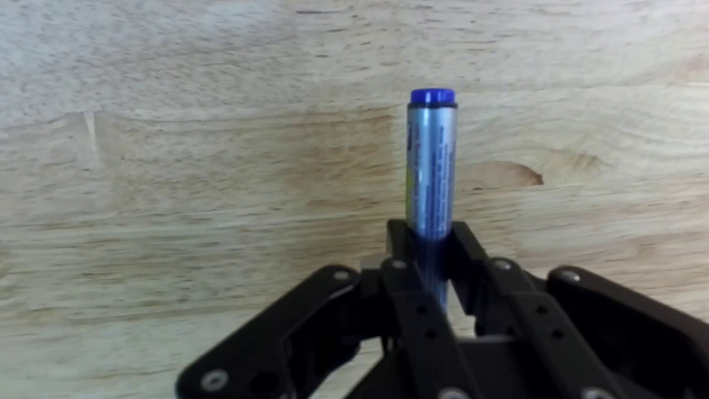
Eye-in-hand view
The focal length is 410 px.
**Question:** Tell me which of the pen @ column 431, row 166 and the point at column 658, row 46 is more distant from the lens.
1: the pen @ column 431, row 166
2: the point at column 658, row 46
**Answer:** 2

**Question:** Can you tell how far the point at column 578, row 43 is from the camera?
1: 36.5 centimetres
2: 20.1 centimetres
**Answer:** 2

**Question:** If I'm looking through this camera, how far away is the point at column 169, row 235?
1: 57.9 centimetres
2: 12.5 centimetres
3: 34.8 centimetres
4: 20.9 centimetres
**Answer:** 4

